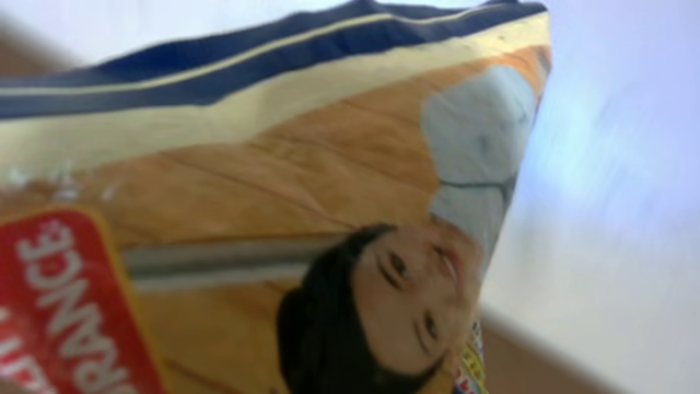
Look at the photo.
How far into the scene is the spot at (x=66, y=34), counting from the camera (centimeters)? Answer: Around 20.4 centimeters.
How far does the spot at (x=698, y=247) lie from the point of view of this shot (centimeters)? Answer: Around 16.5 centimeters.
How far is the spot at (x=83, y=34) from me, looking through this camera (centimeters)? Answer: Around 20.2 centimeters.
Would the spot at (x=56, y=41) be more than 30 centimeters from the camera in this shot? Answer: No.
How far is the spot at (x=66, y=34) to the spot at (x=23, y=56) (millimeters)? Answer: Around 25 millimeters.
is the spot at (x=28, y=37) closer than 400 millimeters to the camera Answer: Yes.
